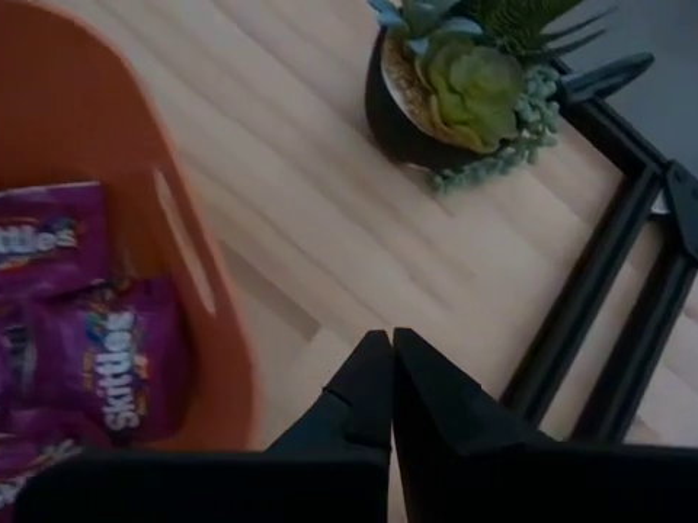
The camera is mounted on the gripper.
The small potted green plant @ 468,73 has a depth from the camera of 9.6 in.
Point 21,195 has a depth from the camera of 8.4 in.
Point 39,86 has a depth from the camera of 7.0 in.
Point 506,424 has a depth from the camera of 2.5 in.
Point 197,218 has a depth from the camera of 5.9 in.
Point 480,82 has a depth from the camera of 9.7 in.
